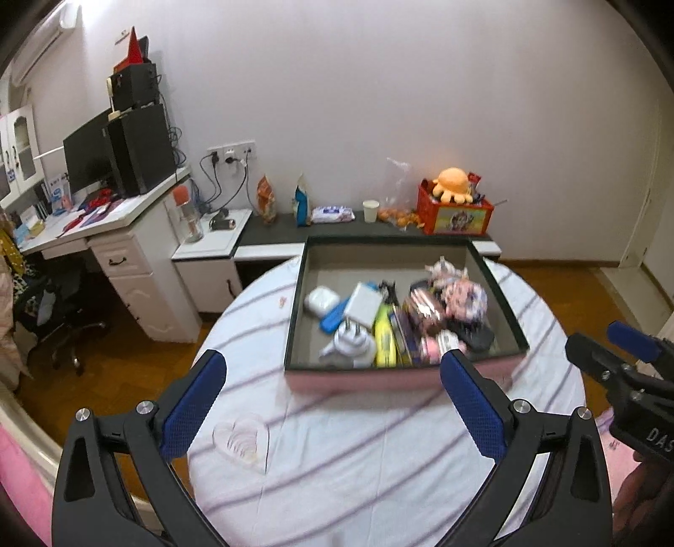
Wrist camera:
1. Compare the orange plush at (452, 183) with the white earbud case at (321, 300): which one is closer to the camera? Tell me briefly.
The white earbud case is closest.
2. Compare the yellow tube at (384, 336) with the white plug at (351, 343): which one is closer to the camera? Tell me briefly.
The white plug is closest.
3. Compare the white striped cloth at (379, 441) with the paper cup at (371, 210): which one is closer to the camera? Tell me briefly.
The white striped cloth is closest.
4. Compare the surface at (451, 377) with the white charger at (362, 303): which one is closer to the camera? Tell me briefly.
The surface at (451, 377) is closest.
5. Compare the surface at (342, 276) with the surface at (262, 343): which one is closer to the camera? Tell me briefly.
The surface at (262, 343) is closest.
